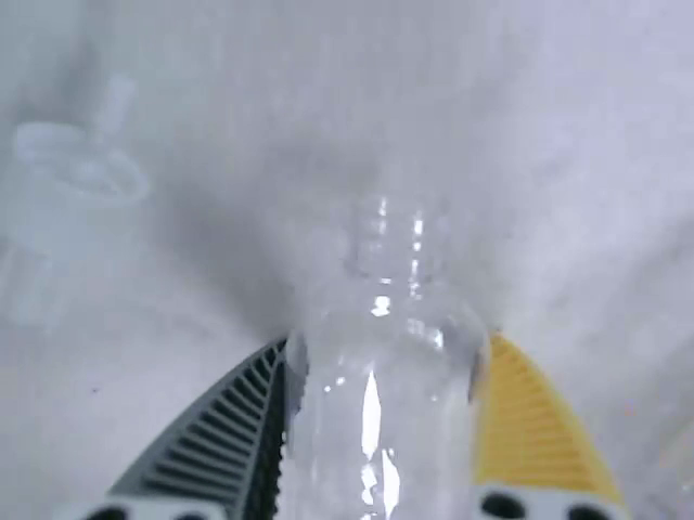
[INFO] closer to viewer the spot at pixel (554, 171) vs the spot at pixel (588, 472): The spot at pixel (588, 472)
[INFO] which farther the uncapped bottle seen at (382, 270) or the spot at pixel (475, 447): The uncapped bottle seen at (382, 270)
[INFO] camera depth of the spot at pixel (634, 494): 149 millimetres
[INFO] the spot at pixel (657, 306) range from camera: 124 millimetres
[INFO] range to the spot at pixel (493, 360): 113 millimetres
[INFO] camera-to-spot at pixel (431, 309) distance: 117 millimetres
